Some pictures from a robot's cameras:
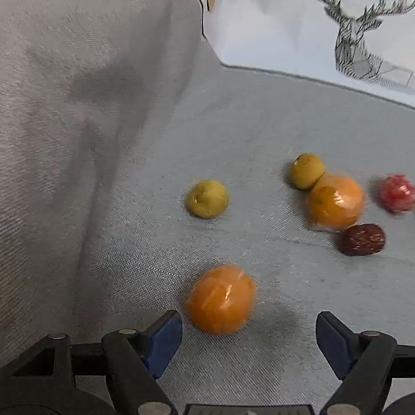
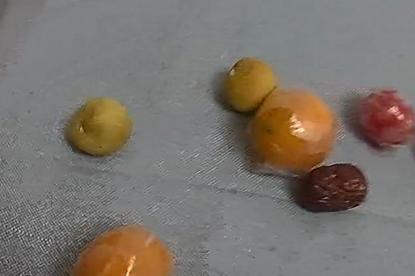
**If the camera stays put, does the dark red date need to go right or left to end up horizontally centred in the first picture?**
left

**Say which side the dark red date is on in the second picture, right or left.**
right

